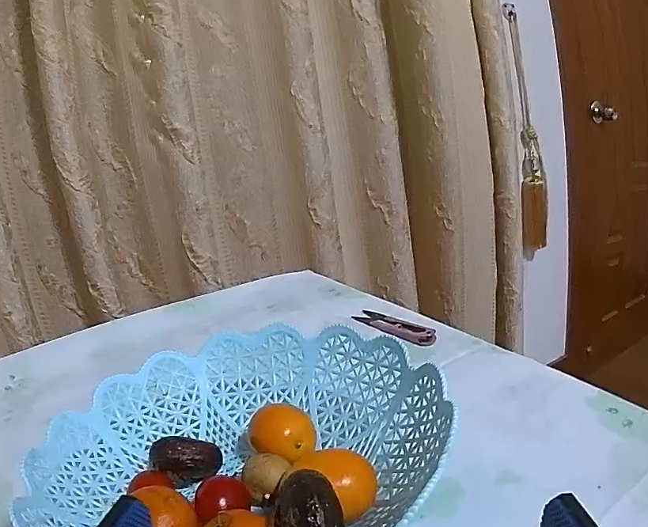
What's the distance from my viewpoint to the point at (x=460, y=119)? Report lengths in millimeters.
About 889 mm
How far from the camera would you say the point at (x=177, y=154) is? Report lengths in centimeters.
About 67.7 cm
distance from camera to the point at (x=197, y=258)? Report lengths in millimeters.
About 720 mm
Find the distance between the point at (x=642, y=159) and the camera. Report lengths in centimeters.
About 153.6 cm
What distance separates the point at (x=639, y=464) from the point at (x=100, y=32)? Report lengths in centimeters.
About 86.3 cm
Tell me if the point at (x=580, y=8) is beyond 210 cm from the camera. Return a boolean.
False
